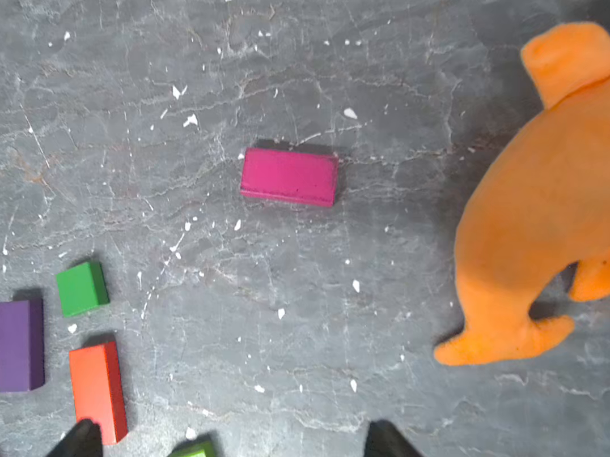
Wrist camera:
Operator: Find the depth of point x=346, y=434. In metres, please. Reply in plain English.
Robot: Estimated at 0.244 m.
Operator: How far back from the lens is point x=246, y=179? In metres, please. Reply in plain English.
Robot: 0.246 m from the camera.
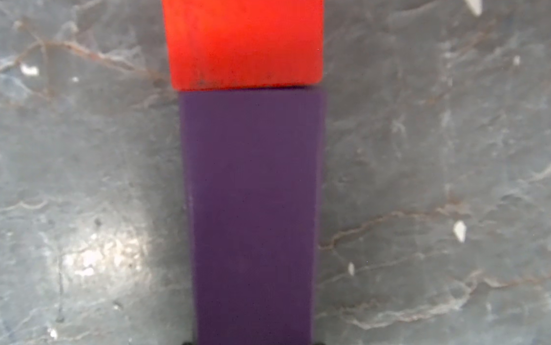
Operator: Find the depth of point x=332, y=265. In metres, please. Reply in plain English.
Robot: Estimated at 0.095 m.
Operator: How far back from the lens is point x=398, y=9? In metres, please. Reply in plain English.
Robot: 0.077 m from the camera.
